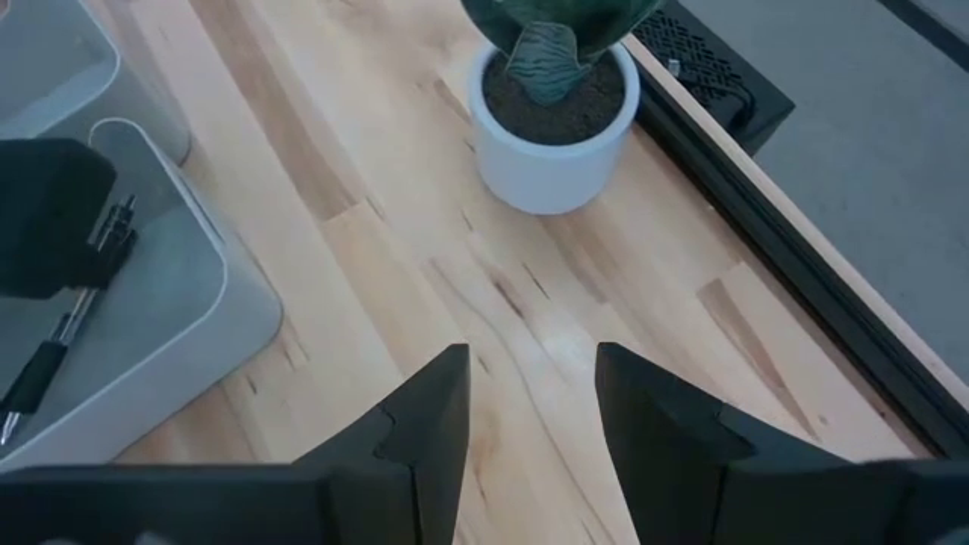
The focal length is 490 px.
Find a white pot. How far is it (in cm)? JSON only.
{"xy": [547, 179], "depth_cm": 28.3}
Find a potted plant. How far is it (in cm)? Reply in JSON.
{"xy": [553, 70], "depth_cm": 22.6}
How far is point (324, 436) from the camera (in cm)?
29.2
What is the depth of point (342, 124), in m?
0.360
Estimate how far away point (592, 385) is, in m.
0.294
